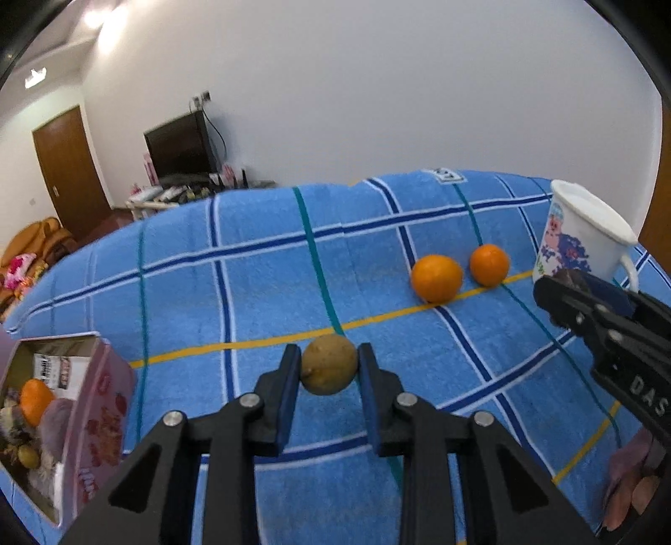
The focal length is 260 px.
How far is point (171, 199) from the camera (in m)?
1.439
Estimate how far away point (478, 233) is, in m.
0.211
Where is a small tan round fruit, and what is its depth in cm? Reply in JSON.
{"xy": [329, 362], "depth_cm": 10.8}
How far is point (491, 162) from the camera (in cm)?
81.3
